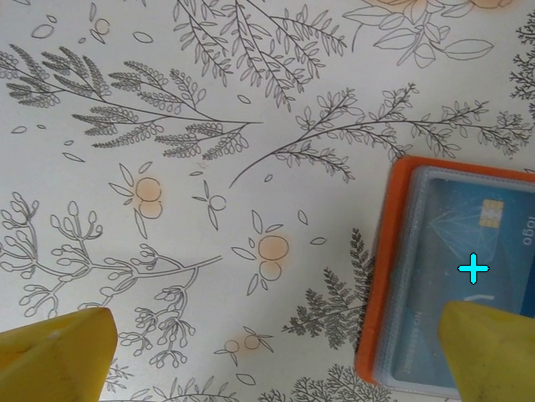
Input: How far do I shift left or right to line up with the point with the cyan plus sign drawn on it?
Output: Lining my fingers up with the point with the cyan plus sign drawn on it takes a sideways move of 81 mm to the right.
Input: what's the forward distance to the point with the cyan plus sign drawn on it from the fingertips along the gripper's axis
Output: Moving straight along its axis, the tool tip reaches the level of the point with the cyan plus sign drawn on it after 37 mm.
